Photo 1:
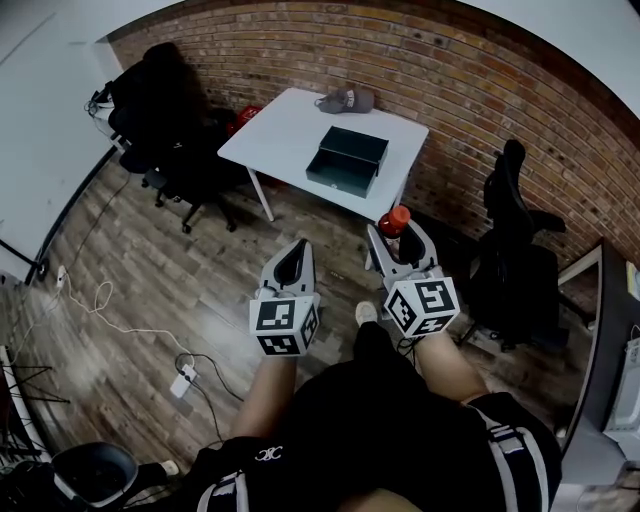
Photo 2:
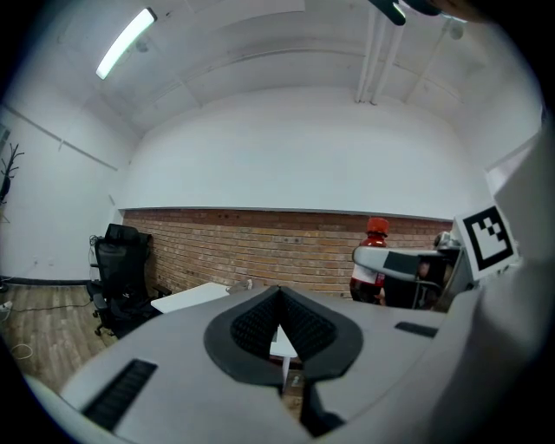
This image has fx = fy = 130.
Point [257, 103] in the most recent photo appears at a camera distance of 125 cm.
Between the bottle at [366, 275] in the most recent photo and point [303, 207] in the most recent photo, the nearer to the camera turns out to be the bottle at [366, 275] in the most recent photo.
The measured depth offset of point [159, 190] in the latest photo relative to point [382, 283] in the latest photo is 112 cm.
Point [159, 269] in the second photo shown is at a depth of 122 cm.
